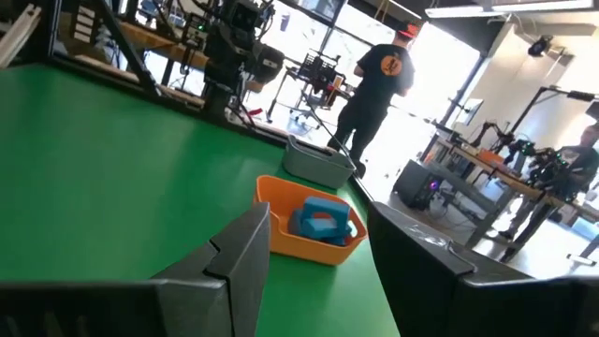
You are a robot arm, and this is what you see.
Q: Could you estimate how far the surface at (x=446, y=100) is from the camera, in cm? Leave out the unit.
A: 423.1
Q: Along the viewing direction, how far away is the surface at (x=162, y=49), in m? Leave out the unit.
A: 1.549
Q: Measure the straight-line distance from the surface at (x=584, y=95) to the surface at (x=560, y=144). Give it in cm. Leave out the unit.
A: 56.7
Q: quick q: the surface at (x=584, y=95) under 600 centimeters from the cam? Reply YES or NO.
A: YES
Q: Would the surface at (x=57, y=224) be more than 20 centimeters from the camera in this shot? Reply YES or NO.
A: YES
